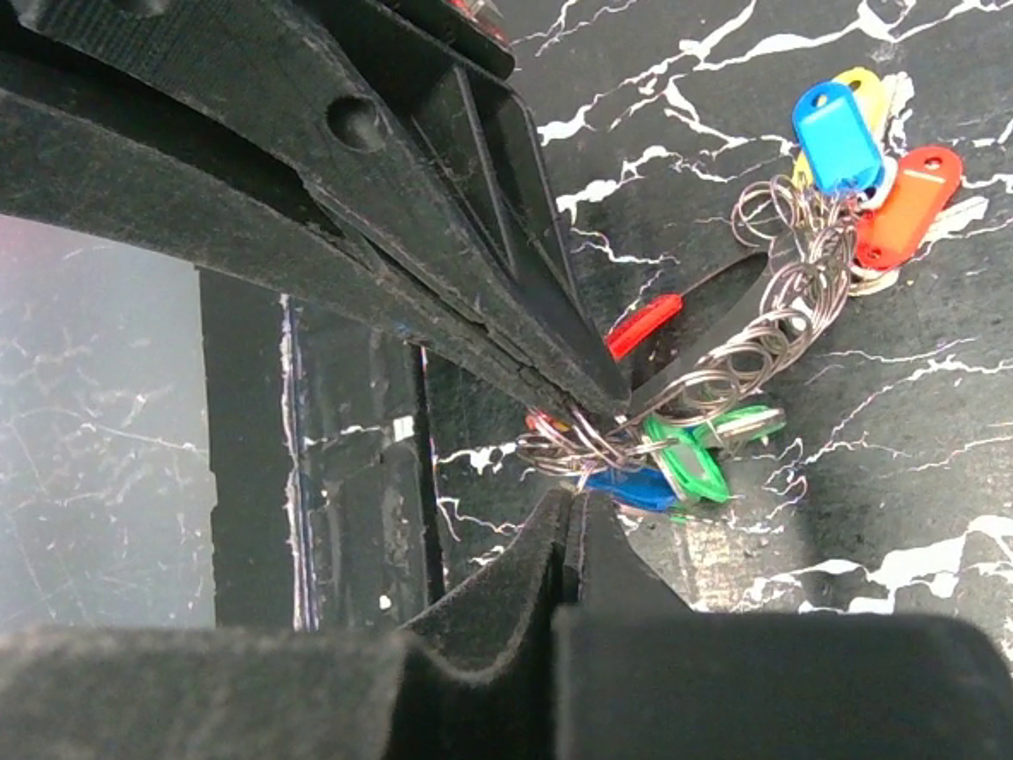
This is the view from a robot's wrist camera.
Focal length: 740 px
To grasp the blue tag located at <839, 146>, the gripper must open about 0.02 m.
